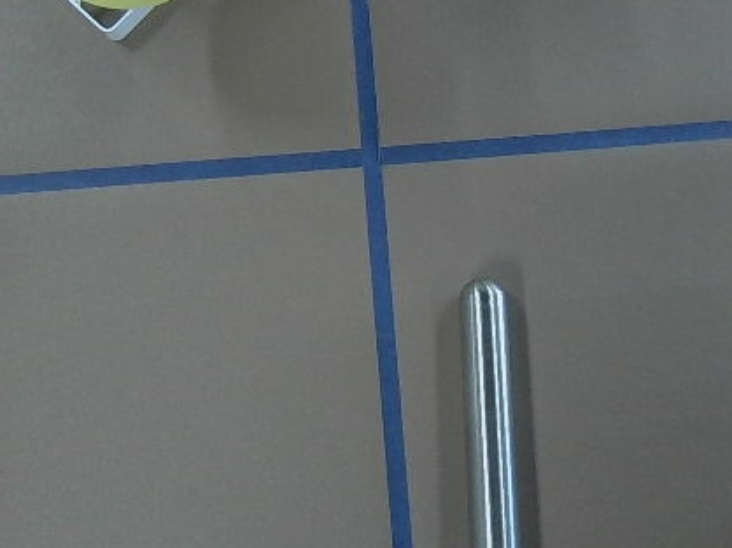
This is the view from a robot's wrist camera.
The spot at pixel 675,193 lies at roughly 420 millimetres from the camera.
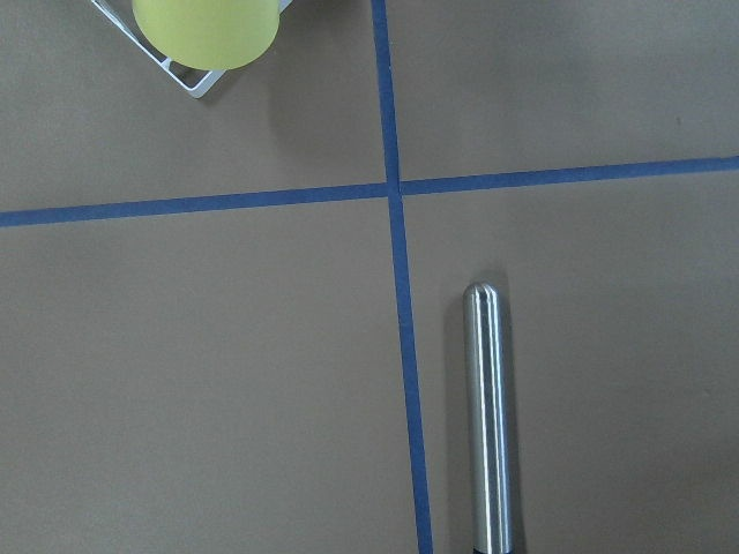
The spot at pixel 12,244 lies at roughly 361 millimetres from the camera.
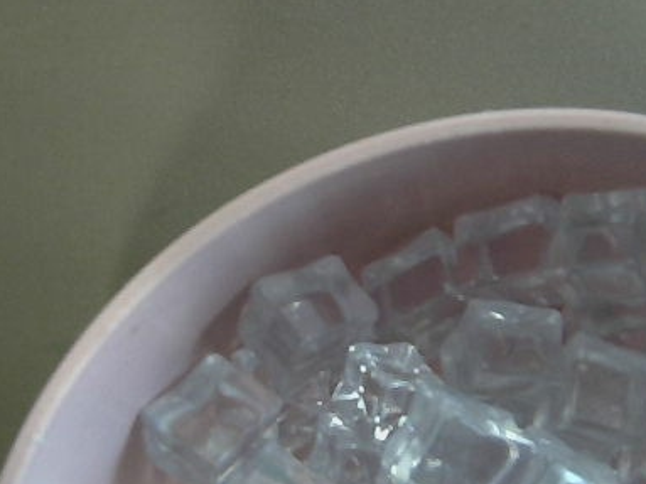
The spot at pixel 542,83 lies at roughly 227 millimetres from the camera.
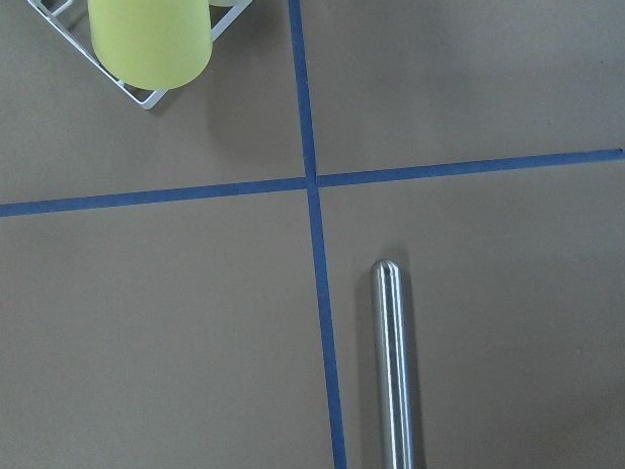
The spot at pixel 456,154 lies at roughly 398 millimetres from the camera.
